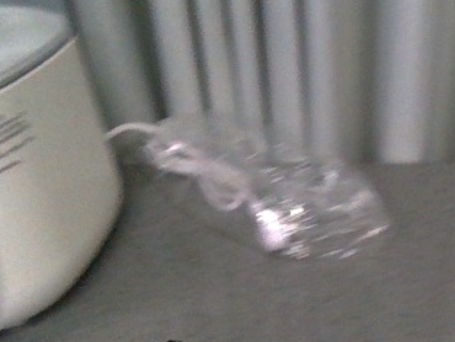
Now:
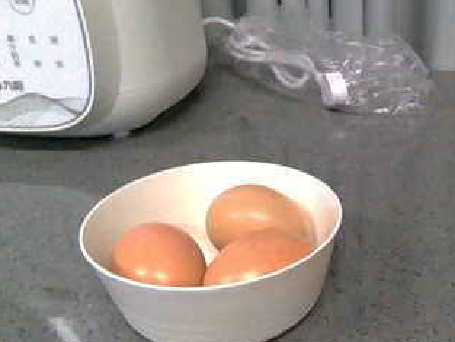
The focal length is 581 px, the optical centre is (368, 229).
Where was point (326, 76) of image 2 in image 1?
[262, 215]
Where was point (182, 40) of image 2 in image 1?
[83, 202]
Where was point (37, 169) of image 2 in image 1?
out of view
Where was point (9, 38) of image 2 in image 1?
out of view
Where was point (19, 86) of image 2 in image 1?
out of view
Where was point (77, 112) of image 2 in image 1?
out of view
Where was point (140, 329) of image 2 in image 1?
out of view
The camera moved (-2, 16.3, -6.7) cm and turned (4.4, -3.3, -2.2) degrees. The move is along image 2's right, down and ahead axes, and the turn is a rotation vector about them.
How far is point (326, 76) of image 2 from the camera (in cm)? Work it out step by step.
In image 1: (262, 215)
Lens distortion: small
Corrected for the turn = (262, 215) rotated by (-4.4, 3.3, 2.2) degrees = (296, 256)
Disparity in y = 256 - 76 = 180 px
Pixels from centre = 256 - 229 = 27 px
Depth = (focal length * move down - pixels from centre * move ahead) / disparity = (581 * 16.3 - 27 * (-6.7)) / 180 = (9470.3 - (-180.9)) / 180 = 9651.2 / 180 = 53.6 cm
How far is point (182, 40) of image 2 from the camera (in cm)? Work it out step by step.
In image 1: (83, 202)
Lens distortion: small
Corrected for the turn = (83, 202) rotated by (-4.4, 3.3, 2.2) degrees = (124, 237)
Disparity in y = 237 - 40 = 197 px
Pixels from centre = 237 - 229 = 8 px
Depth = (focal length * move down - pixels from centre * move ahead) / disparity = (581 * 16.3 - 8 * (-6.7)) / 197 = (9470.3 - (-53.6)) / 197 = 9523.9 / 197 = 48.3 cm
